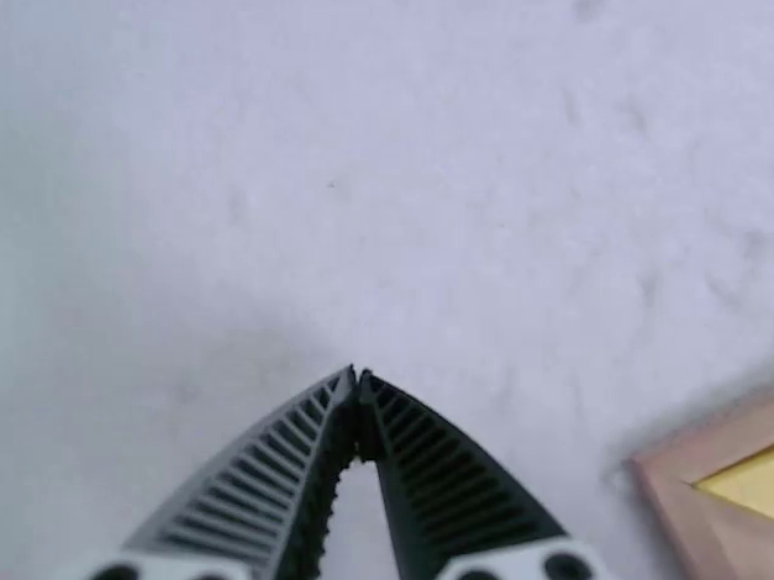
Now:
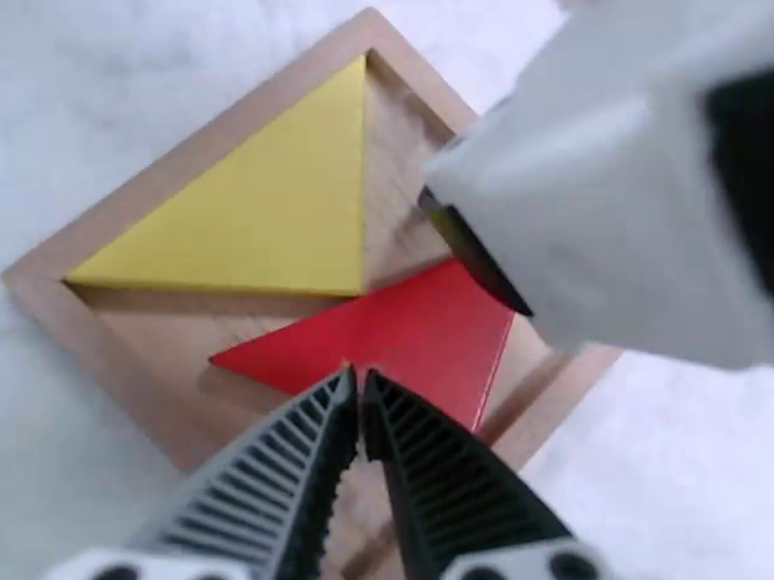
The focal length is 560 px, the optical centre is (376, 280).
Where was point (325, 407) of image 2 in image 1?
on the gripper
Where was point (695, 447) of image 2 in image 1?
out of view
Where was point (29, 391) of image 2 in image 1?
[594, 528]
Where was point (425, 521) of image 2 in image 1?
on the gripper
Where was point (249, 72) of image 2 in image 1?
out of view
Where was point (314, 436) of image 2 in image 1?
on the gripper
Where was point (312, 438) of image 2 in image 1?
on the gripper
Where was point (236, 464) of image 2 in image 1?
on the gripper
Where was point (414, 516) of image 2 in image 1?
on the gripper
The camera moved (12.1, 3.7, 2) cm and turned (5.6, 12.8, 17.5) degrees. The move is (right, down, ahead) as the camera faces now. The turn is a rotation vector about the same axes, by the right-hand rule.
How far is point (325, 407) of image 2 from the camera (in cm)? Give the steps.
Match in image 1: it moves with the camera, so can't triangulate
Depth by eye ≈ 11.8 cm
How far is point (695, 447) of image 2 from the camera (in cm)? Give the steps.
Match in image 1: out of view, so can't triangulate
Depth by eye ≈ 16.8 cm
